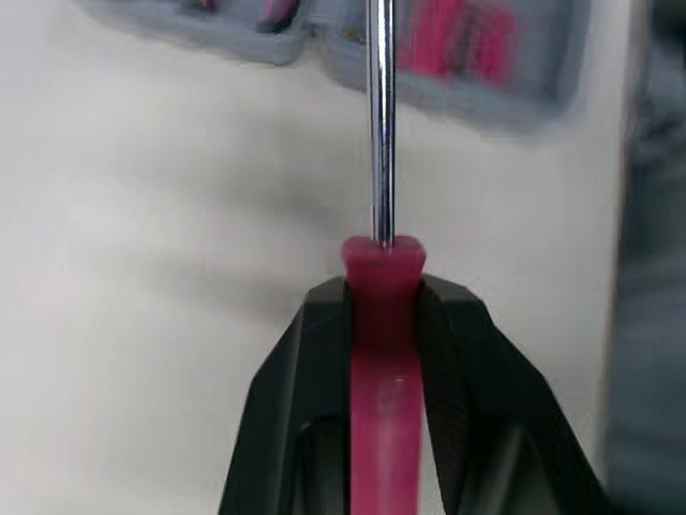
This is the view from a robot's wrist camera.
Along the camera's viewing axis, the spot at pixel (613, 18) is 21.0cm out.
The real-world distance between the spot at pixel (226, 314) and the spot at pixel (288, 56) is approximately 12.1cm.
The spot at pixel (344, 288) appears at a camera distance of 8.9cm.
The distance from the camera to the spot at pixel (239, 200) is 18.2cm.
